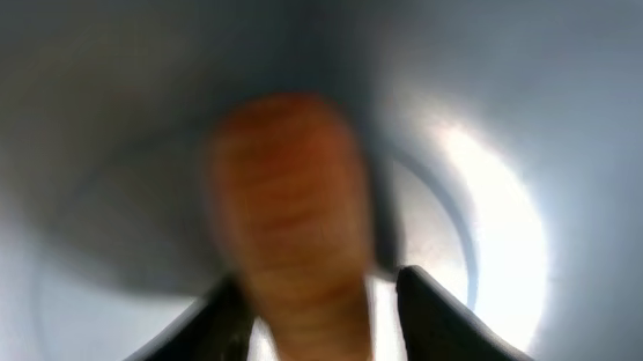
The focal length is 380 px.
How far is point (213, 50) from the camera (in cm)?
7.6
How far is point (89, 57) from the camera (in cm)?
7.4
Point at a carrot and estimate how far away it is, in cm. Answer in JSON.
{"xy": [287, 164], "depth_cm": 7.3}
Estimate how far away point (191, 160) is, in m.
0.083
